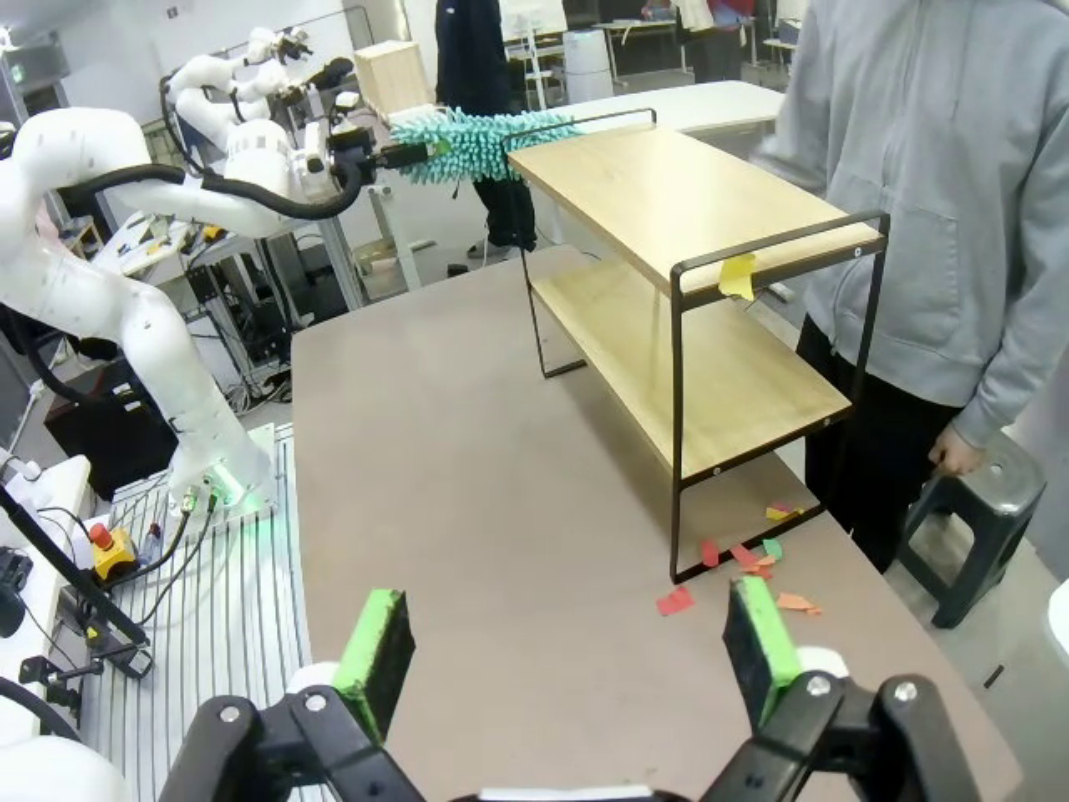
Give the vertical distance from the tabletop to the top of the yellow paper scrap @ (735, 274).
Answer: 35 cm
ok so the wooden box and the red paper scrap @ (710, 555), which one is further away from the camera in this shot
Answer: the wooden box
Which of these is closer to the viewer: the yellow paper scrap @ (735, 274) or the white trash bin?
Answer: the yellow paper scrap
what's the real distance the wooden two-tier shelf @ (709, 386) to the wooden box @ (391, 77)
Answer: 218 cm
